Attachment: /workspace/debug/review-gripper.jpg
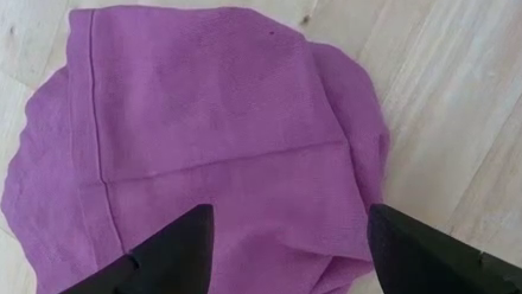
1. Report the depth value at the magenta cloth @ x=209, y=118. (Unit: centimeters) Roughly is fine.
16 cm
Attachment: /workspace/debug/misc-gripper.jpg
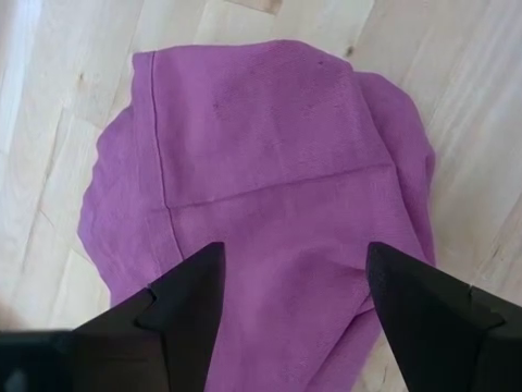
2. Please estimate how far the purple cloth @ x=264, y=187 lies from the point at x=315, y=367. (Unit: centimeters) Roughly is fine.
9 cm
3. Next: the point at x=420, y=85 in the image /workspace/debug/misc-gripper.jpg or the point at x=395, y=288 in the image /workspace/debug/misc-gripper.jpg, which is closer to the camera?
the point at x=395, y=288 in the image /workspace/debug/misc-gripper.jpg
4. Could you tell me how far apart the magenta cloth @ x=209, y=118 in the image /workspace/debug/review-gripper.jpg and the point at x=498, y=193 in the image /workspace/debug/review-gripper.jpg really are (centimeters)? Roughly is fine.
12 cm
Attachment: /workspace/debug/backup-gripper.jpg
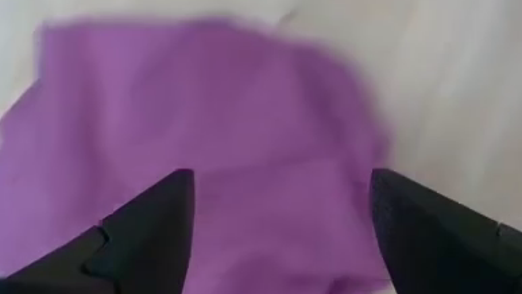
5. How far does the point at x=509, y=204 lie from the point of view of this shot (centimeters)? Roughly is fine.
16 cm
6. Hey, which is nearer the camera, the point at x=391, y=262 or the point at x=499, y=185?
the point at x=391, y=262
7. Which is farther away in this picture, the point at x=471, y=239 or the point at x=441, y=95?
the point at x=441, y=95
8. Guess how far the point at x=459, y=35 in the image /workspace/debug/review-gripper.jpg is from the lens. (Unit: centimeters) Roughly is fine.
16 cm
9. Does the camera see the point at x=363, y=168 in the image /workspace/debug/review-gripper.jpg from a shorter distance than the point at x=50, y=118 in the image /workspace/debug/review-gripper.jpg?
yes
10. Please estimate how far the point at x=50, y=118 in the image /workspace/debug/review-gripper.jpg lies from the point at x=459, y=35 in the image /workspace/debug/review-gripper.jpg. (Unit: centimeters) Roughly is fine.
19 cm
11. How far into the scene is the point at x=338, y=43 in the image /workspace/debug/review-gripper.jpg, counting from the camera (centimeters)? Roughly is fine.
18 cm
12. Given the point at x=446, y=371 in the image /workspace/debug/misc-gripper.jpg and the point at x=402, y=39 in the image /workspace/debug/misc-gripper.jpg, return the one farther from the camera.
the point at x=402, y=39 in the image /workspace/debug/misc-gripper.jpg
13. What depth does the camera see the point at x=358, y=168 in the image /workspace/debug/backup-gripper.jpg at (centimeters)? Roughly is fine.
16 cm
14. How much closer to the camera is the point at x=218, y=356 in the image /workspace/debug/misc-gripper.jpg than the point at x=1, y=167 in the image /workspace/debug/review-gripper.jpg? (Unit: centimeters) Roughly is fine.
8 cm
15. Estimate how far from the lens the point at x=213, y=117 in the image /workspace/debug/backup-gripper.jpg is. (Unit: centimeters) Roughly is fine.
17 cm
